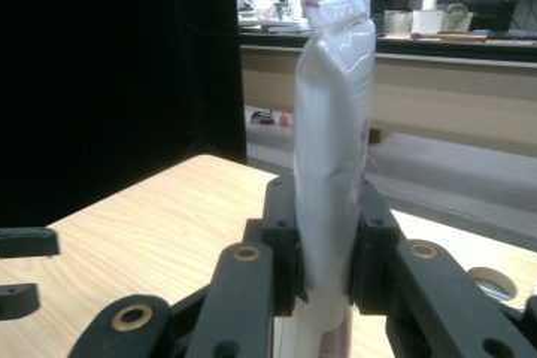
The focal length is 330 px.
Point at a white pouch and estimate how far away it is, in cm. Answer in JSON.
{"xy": [334, 66], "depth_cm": 6.0}
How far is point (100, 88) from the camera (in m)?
1.190
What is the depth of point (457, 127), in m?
1.442
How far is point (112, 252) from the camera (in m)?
0.416
